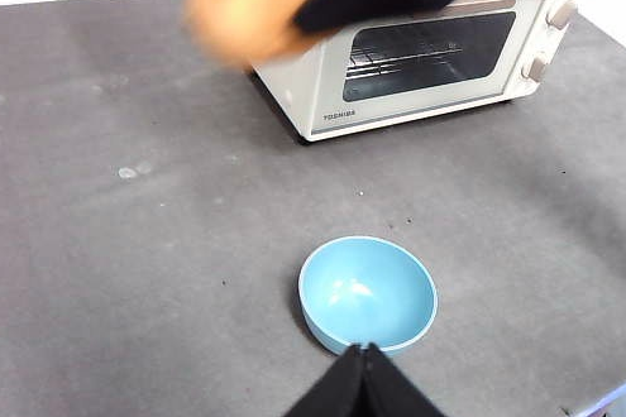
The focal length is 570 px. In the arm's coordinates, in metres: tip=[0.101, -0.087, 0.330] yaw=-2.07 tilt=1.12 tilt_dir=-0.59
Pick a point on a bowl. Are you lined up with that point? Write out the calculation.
Bowl: at (366, 293)
Going straight down, the gripper lands: below the picture
Error right in the picture ≈ 0.060 m
Error up in the picture ≈ 0.275 m
Picture right, in the arm's axes = (cos(yaw), sin(yaw)) = (cos(-2.07), sin(-2.07)) = (-0.479, -0.878)
Picture up, in the arm's axes = (-sin(yaw), cos(yaw)) = (0.878, -0.479)
Move = error right · picture right + error up · picture up = 0.060 · (-0.479, -0.878) + 0.275 · (0.878, -0.479) = (0.213, -0.184) m
Target = tip + move = (0.101, -0.087) + (0.213, -0.184) = (0.314, -0.271) m
Length of the move = √(0.213² + (-0.184)²) = 0.281 m
Lined up (within 0.02 m)? 0.281 ≥ 0.02, so no
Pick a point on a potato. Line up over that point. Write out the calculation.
Potato: at (253, 8)
Going straight down, the gripper lands: below the picture
Error right in the picture ≈ -0.047 m
Error up in the picture ≈ 0.189 m
Picture right, in the arm's axes = (cos(yaw), sin(yaw)) = (cos(-2.07), sin(-2.07)) = (-0.479, -0.878)
Picture up, in the arm's axes = (-sin(yaw), cos(yaw)) = (0.878, -0.479)
Move = error right · picture right + error up · picture up = -0.047 · (-0.479, -0.878) + 0.189 · (0.878, -0.479) = (0.188, -0.049) m
Target = tip + move = (0.101, -0.087) + (0.188, -0.049) = (0.289, -0.136) m
Length of the move = √(0.188² + (-0.049)²) = 0.194 m
Lined up before moving (within 0.02 m)? 0.194 ≥ 0.02, so no
